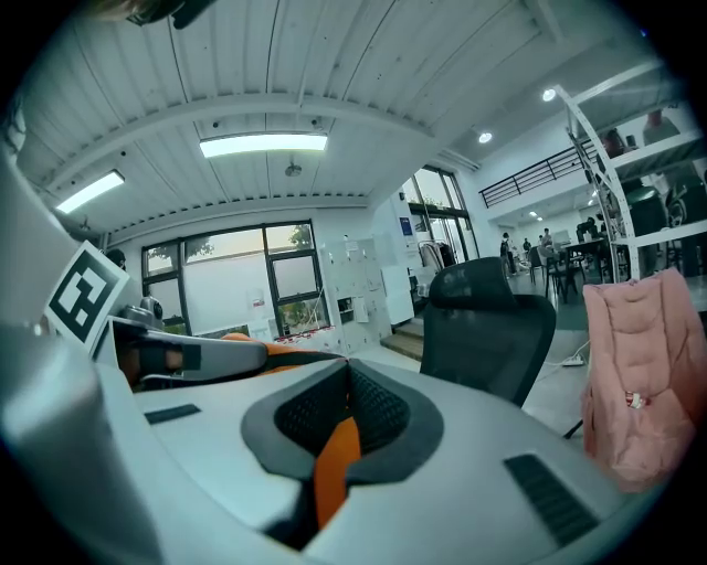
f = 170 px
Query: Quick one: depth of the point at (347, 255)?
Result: approx. 2.70 m
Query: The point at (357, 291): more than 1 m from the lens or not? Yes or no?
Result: yes
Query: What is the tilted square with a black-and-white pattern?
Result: A fiducial marker
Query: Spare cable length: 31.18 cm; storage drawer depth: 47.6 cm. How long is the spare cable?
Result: The spare cable is 31.18 cm long.
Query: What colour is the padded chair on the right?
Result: Pink
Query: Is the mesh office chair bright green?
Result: No, the mesh office chair is black.
